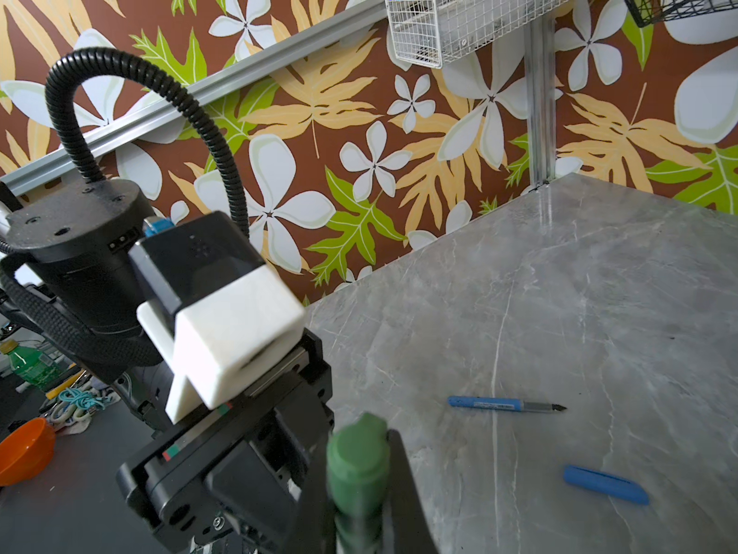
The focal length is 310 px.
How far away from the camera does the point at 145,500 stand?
0.376 ft

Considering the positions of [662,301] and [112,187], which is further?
[662,301]

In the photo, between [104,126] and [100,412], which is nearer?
[104,126]

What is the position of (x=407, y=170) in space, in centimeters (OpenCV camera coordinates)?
(8.0, -21.0, 66.4)

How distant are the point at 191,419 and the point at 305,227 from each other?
1.774ft

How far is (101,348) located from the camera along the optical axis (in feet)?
0.506

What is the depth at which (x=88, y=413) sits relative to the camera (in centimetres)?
59.7

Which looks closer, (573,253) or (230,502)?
(230,502)

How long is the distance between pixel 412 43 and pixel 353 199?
269mm

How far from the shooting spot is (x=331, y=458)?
0.213 ft

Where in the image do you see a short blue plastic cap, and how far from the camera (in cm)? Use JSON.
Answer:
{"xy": [605, 484], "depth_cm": 28.8}

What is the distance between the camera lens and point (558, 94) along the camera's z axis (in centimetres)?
65.2

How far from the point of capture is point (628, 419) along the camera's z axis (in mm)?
329

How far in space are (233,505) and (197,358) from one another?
0.220 ft

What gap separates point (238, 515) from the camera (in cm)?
11.3

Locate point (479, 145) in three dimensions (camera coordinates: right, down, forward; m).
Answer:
(0.238, -0.267, 0.694)

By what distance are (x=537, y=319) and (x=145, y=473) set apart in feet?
1.524

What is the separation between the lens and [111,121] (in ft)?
1.511
